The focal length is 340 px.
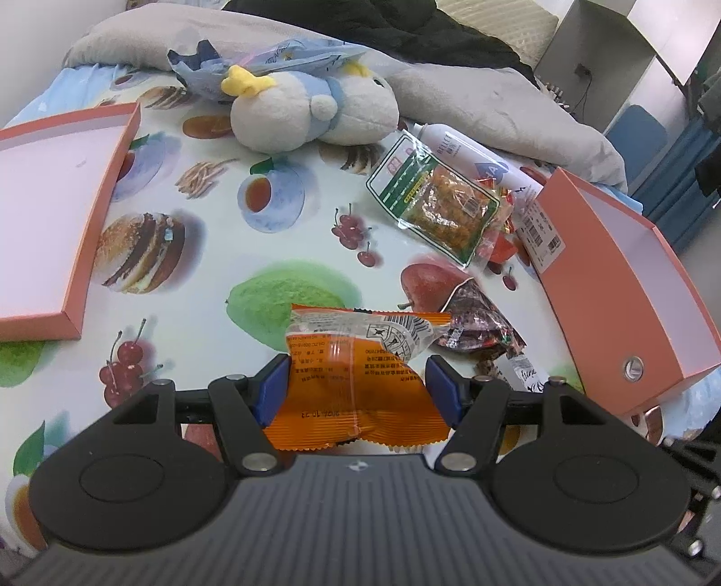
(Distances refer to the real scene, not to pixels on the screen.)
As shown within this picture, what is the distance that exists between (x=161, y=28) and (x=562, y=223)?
2.461 feet

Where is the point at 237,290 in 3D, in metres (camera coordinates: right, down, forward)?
(-0.096, 0.006, 0.255)

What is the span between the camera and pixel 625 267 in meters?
0.27

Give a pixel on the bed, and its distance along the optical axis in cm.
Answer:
(280, 253), 29.4 cm

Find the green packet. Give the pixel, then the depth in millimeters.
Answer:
(433, 201), 370 millimeters

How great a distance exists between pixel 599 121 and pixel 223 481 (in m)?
2.40

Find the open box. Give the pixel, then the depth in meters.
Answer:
[631,289], 0.260 meters

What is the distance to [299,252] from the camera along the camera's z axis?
11.85 inches

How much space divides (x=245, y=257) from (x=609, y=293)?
36.6 centimetres

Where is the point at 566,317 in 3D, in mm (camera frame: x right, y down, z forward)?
(247, 41, 349)

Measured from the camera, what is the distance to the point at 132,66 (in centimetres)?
44.3

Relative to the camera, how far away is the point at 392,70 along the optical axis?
0.40m

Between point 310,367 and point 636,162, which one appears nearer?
point 310,367

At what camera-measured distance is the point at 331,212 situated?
349mm

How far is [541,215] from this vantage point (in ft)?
1.32

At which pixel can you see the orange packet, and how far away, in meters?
(356, 383), 0.142 meters

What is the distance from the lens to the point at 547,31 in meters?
1.40

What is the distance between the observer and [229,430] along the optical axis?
0.07 metres

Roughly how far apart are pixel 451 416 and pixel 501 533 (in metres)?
0.07

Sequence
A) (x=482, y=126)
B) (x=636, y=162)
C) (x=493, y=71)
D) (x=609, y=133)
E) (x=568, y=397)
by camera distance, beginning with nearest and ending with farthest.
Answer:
(x=568, y=397) < (x=482, y=126) < (x=493, y=71) < (x=636, y=162) < (x=609, y=133)
